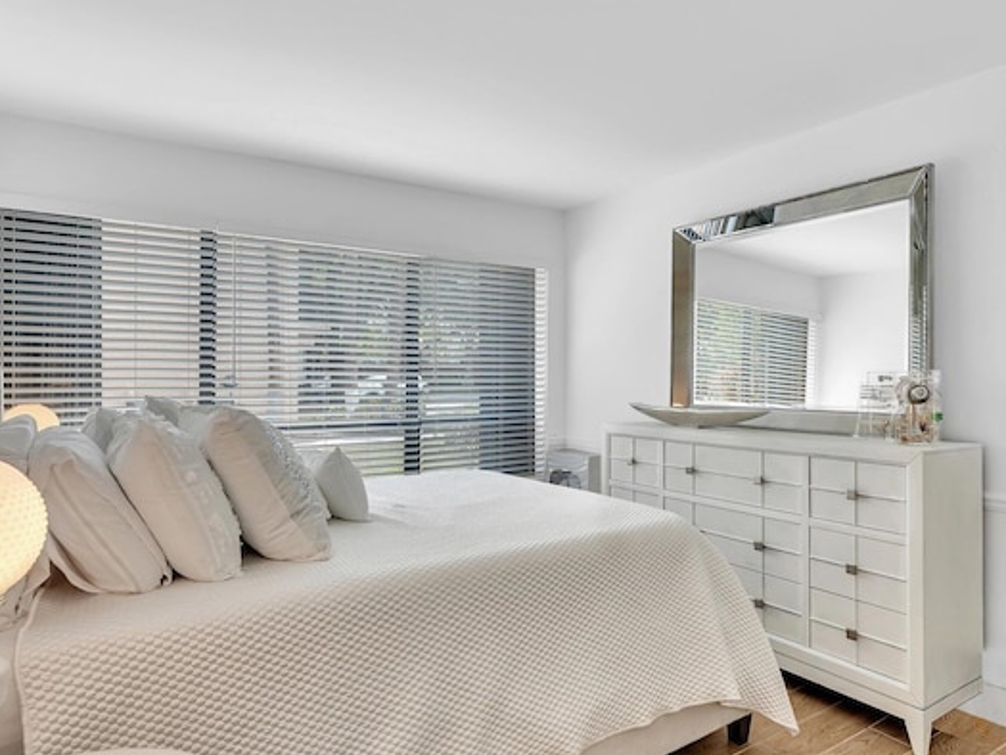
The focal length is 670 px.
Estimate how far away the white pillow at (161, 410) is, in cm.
245.3
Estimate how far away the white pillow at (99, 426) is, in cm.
207.8
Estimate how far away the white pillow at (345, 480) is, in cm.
227.1
